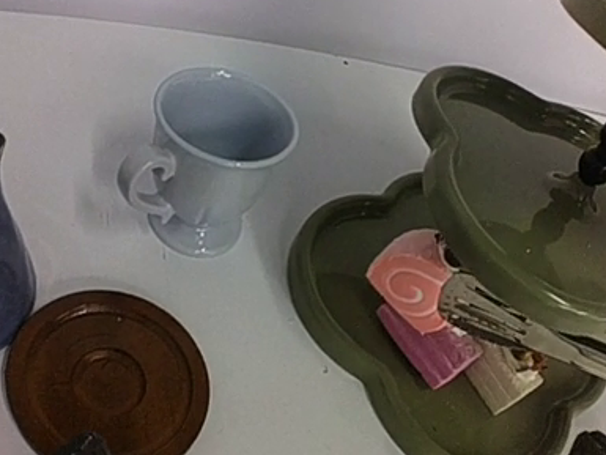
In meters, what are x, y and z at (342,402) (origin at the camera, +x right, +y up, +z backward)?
(0.023, -0.107, -0.315)

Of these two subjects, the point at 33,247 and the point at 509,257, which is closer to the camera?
the point at 509,257

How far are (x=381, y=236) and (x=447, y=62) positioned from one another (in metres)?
0.346

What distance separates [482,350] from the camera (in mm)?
334

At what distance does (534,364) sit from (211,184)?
0.787ft

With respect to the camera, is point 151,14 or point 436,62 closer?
point 151,14

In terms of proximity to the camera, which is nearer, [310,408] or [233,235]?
[310,408]

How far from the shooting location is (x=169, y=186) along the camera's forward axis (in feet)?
0.981

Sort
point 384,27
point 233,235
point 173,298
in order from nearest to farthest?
point 173,298 → point 233,235 → point 384,27

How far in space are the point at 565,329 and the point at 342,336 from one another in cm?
14.4

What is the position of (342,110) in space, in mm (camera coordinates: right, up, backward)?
(39, 115, -519)

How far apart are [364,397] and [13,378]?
0.205 m

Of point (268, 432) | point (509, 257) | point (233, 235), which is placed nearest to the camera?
point (509, 257)

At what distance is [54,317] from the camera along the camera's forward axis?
0.891ft

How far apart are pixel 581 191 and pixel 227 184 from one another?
0.215 m

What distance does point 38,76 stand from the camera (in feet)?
1.303

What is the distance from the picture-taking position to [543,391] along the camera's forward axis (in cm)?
36.7

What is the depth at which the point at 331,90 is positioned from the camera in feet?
1.753

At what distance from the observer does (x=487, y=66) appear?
26.38 inches

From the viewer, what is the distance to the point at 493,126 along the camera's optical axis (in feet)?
1.096

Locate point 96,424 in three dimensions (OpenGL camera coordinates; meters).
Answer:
(-0.106, -0.100, -0.247)

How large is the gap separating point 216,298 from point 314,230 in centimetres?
8.9

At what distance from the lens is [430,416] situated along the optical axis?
12.63 inches
